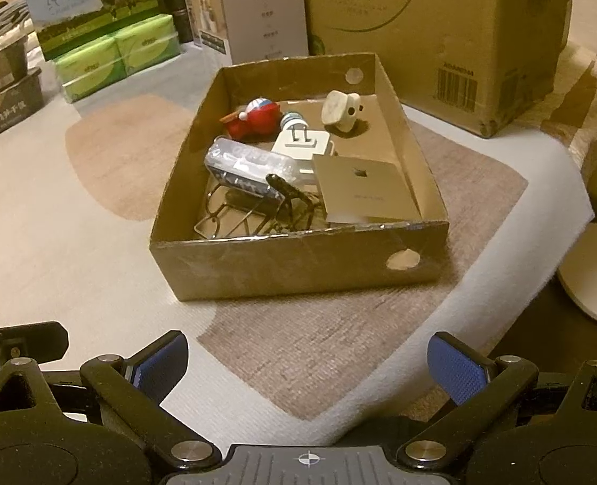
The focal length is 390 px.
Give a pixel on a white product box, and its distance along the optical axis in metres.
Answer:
[251,13], 0.492 metres

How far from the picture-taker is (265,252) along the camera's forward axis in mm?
269

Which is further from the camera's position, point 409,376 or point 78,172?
point 78,172

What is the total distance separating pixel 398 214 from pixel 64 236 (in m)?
0.345

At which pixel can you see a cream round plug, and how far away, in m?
(341, 112), 0.428 m

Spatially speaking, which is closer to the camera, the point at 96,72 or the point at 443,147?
the point at 443,147

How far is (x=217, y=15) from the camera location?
1.606 ft

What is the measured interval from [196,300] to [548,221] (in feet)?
1.146

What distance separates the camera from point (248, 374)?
10.11 inches

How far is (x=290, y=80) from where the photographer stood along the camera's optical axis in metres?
0.508

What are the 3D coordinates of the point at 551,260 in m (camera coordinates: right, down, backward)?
(0.267, 0.019, -0.359)

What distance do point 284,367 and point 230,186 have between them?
182mm

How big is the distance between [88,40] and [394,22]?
24.25 inches

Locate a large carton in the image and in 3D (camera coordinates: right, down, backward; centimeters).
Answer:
(416, 5), at (13.5, -27.5, -38.9)

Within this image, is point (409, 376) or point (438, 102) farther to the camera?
point (438, 102)

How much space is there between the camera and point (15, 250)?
0.380 metres

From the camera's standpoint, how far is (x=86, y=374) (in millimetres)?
79

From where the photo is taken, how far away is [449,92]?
0.431 meters

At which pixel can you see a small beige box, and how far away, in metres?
(360,186), 0.345 metres

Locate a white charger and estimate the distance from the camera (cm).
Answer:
(304, 145), 39.3 cm

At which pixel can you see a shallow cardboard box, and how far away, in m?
[288, 261], 0.276 m

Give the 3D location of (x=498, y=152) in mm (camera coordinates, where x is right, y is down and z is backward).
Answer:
(228, -103, -406)

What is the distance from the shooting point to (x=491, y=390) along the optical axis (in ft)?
0.241
